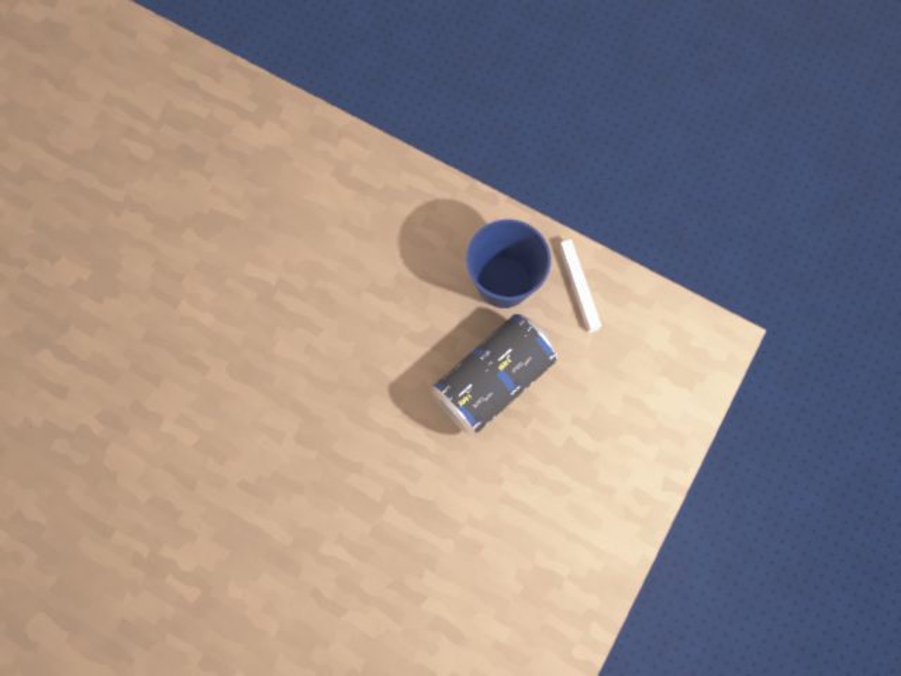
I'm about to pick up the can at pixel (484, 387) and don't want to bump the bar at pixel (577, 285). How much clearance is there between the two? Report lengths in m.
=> 0.05
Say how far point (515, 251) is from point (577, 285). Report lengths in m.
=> 0.08
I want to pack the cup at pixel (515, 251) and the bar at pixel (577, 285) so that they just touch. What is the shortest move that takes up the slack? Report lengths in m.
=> 0.04
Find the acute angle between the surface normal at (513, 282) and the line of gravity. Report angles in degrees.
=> 0
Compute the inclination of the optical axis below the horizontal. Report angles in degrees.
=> 77
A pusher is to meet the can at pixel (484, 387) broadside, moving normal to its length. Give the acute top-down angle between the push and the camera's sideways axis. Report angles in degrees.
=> 47
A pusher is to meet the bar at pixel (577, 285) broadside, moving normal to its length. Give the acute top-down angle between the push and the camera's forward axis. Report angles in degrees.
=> 73
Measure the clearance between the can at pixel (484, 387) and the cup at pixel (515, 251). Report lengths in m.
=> 0.01
